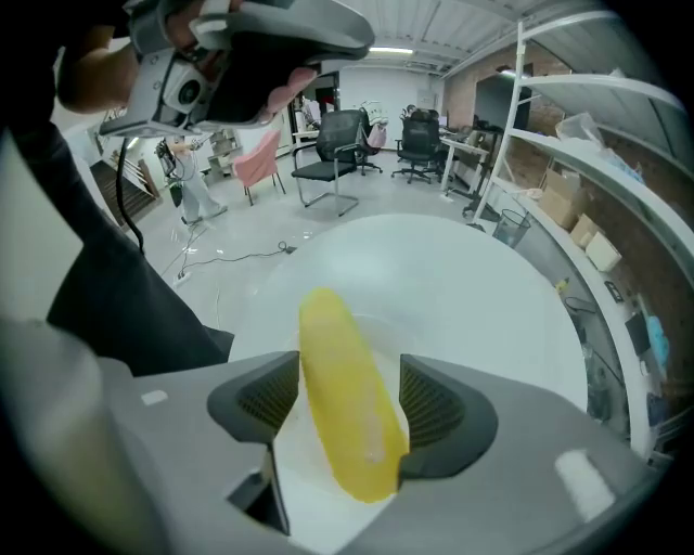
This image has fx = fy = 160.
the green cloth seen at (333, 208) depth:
not in this picture
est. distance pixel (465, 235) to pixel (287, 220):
63.3 inches
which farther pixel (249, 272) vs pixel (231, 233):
pixel (231, 233)
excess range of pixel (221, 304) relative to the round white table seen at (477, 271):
28.1 inches
